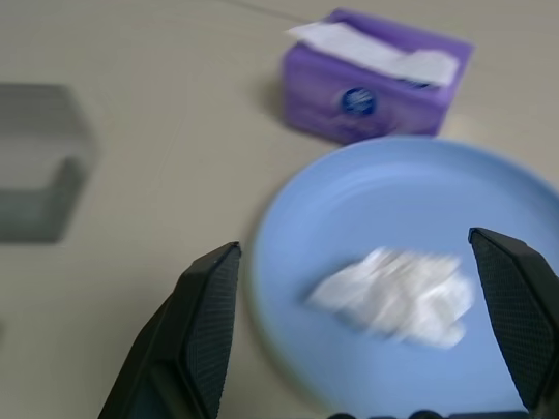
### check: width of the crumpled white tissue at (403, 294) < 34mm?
no

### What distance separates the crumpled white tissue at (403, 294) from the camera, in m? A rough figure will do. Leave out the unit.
0.21

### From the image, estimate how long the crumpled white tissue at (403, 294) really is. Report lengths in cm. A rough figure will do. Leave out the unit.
8

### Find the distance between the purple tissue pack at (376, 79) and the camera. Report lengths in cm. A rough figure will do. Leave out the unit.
27

